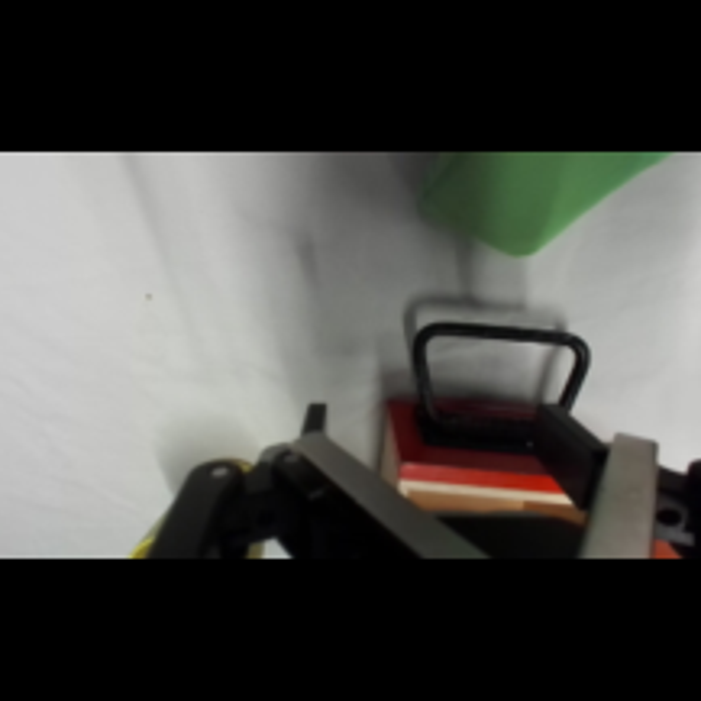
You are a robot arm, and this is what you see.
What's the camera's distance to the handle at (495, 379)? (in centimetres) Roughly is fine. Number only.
27
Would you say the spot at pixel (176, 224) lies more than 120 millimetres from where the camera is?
Yes.
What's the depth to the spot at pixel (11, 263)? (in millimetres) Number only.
247
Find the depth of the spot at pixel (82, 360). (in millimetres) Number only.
269
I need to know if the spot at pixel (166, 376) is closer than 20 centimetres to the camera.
No.
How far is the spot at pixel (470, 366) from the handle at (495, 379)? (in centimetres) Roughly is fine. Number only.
2
